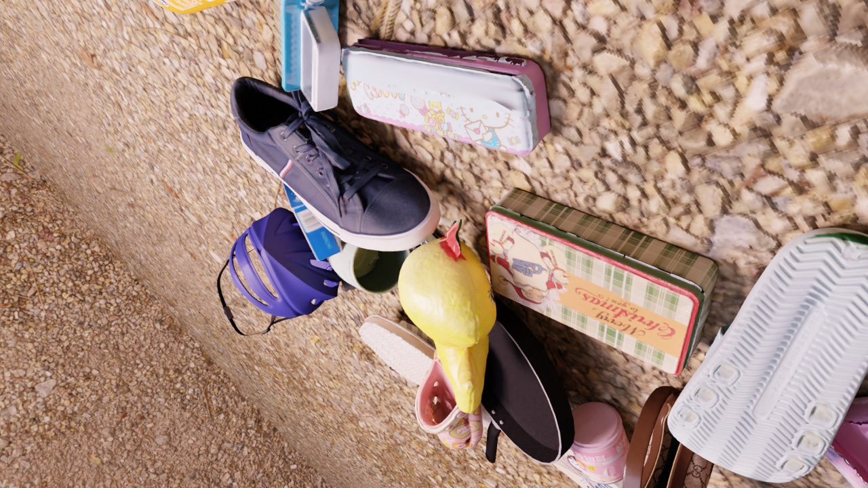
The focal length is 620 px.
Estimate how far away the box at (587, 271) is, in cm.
56.8
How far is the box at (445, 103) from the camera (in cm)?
54.8
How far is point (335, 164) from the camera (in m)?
0.607
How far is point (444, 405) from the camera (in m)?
0.796
